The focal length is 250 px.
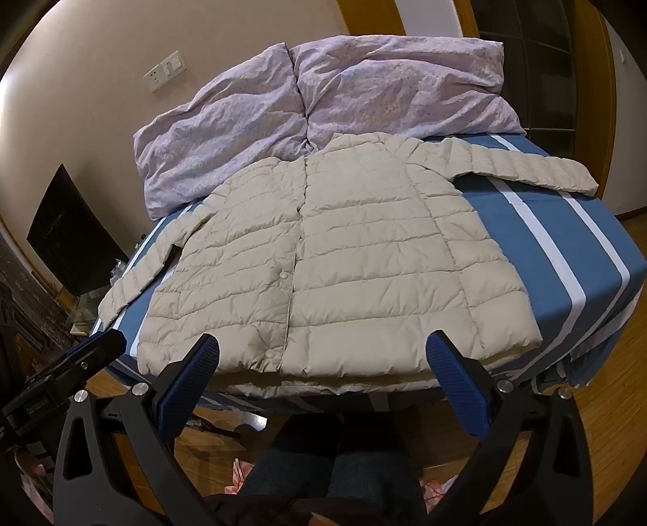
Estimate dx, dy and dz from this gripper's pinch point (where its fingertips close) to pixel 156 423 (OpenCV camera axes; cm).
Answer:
(-5.5, 1.5, -7.5)

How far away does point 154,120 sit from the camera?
1.936ft

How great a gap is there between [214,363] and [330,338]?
138 mm

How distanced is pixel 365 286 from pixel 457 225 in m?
0.143

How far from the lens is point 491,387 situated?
2.43 inches

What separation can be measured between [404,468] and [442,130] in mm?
711

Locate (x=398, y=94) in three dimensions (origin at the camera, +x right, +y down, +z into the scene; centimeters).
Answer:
(17.9, -39.9, 47.4)

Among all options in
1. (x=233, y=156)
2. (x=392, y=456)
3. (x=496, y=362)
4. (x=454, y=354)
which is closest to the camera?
(x=454, y=354)

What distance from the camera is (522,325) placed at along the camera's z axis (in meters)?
0.162

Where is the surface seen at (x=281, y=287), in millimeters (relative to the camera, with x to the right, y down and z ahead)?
(-48, 29, 284)

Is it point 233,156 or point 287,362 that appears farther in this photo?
point 233,156

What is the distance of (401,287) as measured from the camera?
23.8cm

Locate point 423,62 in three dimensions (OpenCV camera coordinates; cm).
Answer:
(24.3, -48.1, 41.8)

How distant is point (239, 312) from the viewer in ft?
0.878

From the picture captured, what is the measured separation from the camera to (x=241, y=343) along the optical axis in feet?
0.750

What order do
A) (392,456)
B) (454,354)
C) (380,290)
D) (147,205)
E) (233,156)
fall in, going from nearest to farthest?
(454,354), (380,290), (392,456), (233,156), (147,205)

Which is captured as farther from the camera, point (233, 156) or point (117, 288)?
point (233, 156)

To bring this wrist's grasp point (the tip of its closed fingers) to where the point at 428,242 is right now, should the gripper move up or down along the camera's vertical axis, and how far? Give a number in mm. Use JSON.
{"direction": "up", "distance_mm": 59}

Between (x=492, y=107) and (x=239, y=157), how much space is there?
2.337 ft

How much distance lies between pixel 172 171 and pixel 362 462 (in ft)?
3.001

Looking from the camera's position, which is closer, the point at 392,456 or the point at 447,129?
the point at 392,456

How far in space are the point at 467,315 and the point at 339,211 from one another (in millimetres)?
231

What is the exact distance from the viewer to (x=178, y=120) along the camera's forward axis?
23.53 inches

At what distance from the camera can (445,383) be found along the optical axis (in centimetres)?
8.6

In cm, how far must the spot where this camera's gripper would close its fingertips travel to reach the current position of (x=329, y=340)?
10.4

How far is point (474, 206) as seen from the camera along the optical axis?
12.60 inches

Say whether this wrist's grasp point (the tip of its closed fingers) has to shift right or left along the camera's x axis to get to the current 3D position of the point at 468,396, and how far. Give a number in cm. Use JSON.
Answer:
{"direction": "right", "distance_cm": 4.9}
